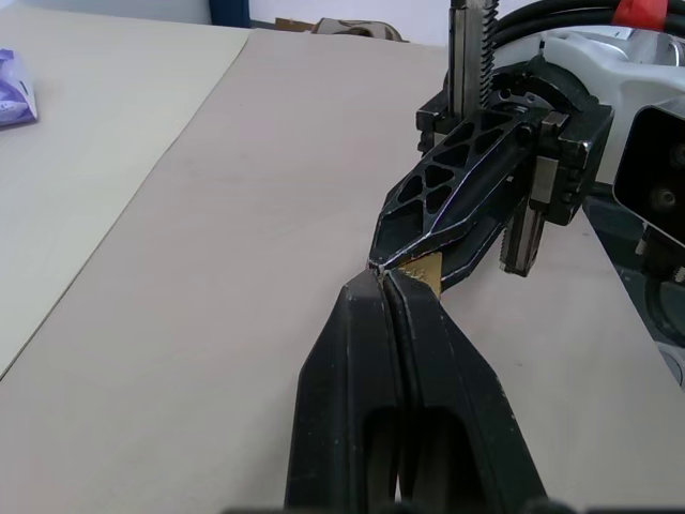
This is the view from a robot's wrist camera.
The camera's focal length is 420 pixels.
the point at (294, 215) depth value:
328 millimetres.
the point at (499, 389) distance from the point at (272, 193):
304 millimetres.
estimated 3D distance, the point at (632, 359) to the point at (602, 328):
24 millimetres.
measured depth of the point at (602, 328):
265 millimetres.
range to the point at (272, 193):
347 millimetres.
